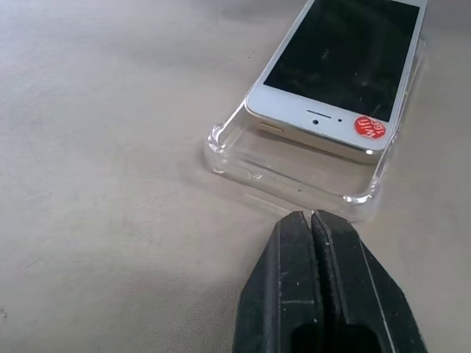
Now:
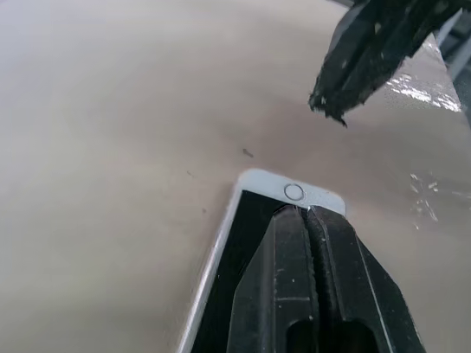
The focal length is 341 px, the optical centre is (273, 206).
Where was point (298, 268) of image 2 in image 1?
on the gripper
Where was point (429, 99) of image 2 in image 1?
out of view
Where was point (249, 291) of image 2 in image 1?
on the gripper
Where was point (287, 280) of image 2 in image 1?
on the gripper
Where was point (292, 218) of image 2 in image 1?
on the gripper
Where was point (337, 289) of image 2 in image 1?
on the gripper
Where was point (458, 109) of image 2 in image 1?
out of view
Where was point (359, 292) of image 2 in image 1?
on the gripper
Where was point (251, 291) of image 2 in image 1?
on the gripper
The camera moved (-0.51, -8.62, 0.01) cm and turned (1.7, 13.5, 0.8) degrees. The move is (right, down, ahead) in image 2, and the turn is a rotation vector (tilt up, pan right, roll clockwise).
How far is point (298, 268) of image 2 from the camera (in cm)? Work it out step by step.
In image 1: it moves with the camera, so can't triangulate
Depth by eye ≈ 6.5 cm
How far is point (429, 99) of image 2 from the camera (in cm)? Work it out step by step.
In image 1: out of view, so can't triangulate
Depth by eye ≈ 30.2 cm
